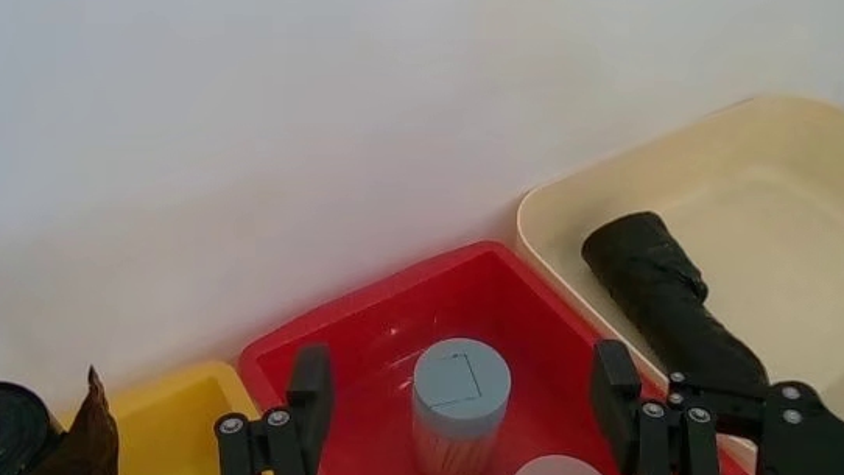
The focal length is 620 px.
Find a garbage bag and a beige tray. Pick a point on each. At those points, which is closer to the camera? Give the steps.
Garbage bag: pixel (673, 306), depth ≈ 41.3 cm
Beige tray: pixel (829, 235), depth ≈ 53.1 cm
Comparison: 41.3 < 53.1
Closer to the camera: garbage bag
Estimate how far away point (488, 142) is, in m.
0.38
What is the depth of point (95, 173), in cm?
25.4
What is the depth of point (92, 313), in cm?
29.5
